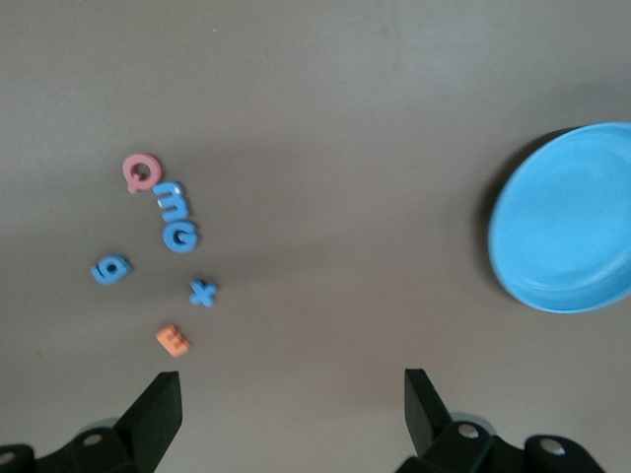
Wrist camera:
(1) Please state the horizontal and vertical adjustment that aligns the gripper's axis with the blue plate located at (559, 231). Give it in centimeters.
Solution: 26.9 right, 3.9 up
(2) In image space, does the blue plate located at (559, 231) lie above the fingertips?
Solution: yes
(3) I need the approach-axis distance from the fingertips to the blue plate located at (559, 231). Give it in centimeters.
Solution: 24.0
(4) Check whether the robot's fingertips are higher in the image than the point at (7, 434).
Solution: yes
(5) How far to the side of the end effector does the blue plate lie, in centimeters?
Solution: 26.9 right
